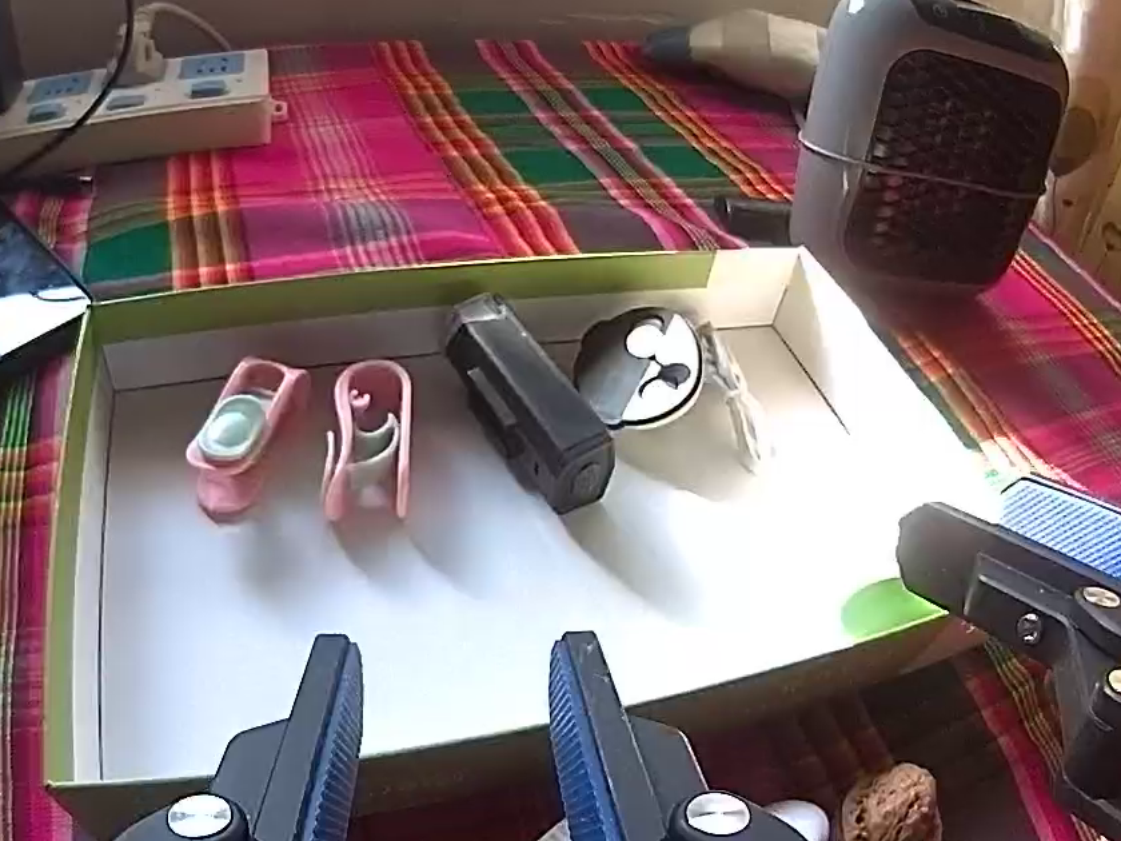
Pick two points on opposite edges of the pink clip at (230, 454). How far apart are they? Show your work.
True size ≈ 4.7 cm
Opposite edges: (206, 513), (269, 361)
Size in pixels = √((269 - 206)² + (513 - 361)²) = 165 px
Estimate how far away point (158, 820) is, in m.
0.08
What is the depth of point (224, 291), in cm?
23.2
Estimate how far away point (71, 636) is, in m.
0.17
